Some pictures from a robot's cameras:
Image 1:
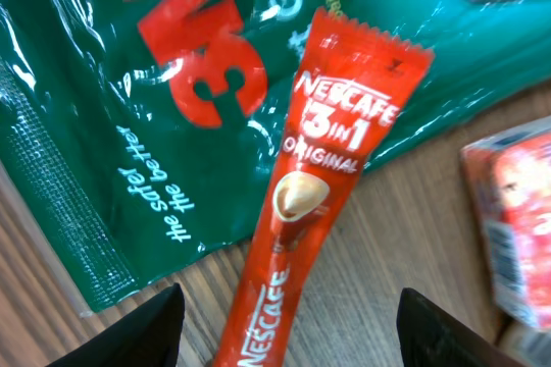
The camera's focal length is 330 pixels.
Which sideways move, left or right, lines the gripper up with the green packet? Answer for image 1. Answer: left
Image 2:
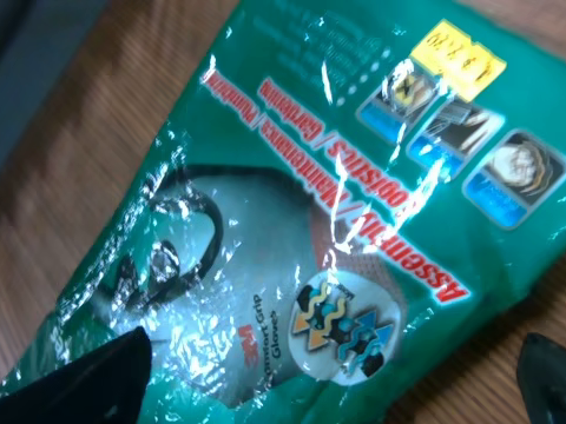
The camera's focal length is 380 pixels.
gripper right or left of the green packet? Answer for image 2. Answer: left
